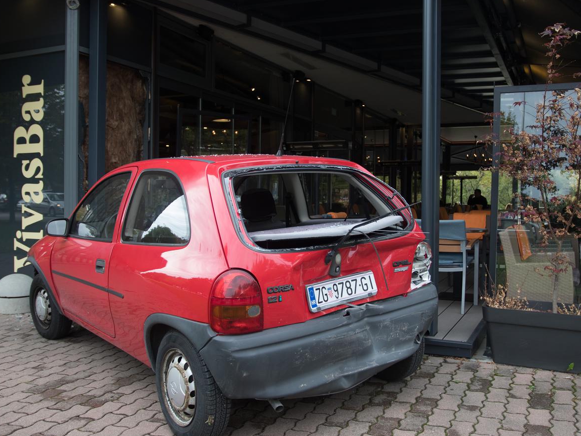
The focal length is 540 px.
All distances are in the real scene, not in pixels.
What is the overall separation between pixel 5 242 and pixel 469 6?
6661mm

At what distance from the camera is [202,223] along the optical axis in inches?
113

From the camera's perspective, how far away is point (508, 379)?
154 inches

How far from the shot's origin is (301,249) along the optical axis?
283 cm

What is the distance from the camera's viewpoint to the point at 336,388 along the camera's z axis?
9.38 ft

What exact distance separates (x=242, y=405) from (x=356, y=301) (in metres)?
1.13

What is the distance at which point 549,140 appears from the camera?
4.12 m

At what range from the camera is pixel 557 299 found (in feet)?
14.1

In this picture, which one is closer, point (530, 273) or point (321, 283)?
point (321, 283)

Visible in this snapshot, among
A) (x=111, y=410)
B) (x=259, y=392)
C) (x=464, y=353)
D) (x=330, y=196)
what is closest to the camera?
(x=259, y=392)

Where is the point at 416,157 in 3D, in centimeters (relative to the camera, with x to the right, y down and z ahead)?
(457, -219, 1933)

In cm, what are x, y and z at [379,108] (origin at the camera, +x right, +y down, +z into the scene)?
(265, -327, 1596)

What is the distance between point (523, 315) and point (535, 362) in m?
0.38

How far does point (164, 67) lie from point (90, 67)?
4.80 feet

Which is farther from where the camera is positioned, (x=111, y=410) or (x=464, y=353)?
(x=464, y=353)

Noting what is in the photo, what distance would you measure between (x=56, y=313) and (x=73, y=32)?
130 inches

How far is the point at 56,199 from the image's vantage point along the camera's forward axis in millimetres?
6338

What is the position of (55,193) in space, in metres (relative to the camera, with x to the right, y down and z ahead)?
(-2.75, -0.28, 6.35)

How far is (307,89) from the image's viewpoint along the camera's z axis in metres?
12.5

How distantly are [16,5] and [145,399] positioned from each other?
536cm

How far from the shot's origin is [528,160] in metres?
4.14

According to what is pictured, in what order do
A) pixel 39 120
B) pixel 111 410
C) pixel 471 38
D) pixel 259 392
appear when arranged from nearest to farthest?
1. pixel 259 392
2. pixel 111 410
3. pixel 39 120
4. pixel 471 38
